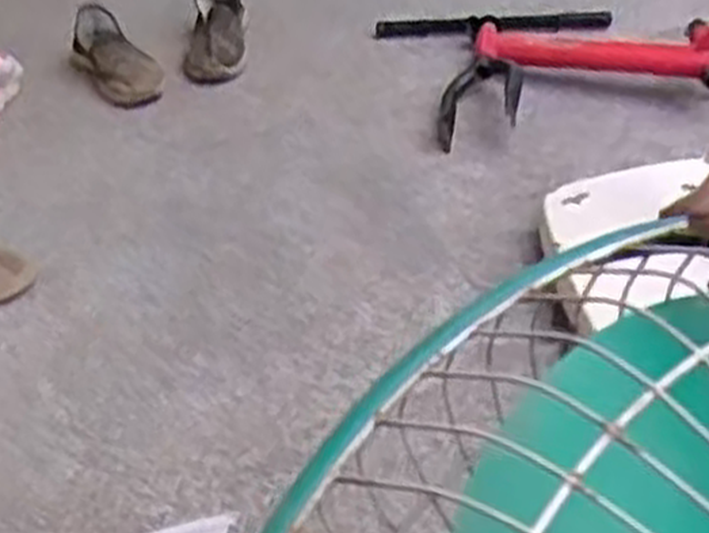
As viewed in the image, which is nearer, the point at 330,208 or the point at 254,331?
the point at 254,331

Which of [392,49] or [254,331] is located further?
[392,49]

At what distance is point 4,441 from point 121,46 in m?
0.726

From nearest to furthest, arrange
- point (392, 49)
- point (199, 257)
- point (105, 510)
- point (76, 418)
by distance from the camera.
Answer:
point (105, 510), point (76, 418), point (199, 257), point (392, 49)

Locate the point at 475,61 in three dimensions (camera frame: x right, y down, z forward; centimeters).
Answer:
(16.8, -28.5, 149.2)

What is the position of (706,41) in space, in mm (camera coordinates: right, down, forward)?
(474, -303, 1452)

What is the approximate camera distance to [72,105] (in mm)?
1591

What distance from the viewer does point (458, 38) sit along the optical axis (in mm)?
1630

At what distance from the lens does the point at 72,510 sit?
0.964m

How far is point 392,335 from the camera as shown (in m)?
1.153

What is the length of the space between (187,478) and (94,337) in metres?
0.243

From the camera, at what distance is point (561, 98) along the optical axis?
152.4 centimetres

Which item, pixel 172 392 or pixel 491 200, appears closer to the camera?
pixel 172 392

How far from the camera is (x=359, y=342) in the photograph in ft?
3.761

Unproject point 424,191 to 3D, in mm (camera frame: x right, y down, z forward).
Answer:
(90, -95, 1359)

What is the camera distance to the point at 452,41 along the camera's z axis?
1.632 metres

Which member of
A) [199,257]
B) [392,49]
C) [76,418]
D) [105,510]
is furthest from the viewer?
[392,49]

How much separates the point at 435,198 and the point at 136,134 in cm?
45.4

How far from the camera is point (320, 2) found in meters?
1.797

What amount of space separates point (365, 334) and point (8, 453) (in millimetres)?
390

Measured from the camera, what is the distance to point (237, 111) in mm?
1548

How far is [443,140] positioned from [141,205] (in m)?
0.408

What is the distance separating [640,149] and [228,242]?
1.937 feet
